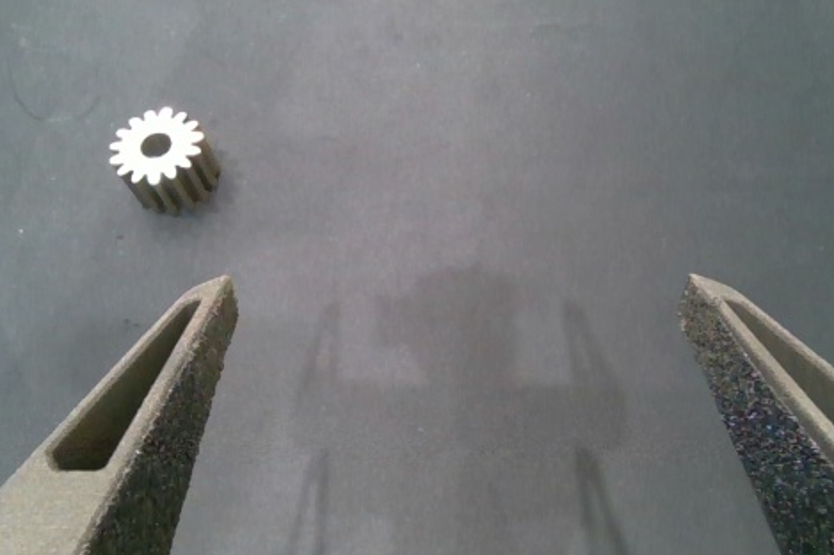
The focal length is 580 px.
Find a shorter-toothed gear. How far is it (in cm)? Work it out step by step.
Pixel: (166, 162)
Endpoints: (140, 118), (190, 205)
Apparent size = sqrt((190 - 140)^2 + (205 - 118)^2) = 100 px
Physical size ≈ 4.4 cm
Depth = focal length * physical size / apparent size = 580 * 4.4 / 100 = 25.5 cm
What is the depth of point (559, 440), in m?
0.226
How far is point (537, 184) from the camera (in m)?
0.273
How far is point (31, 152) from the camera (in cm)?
29.1
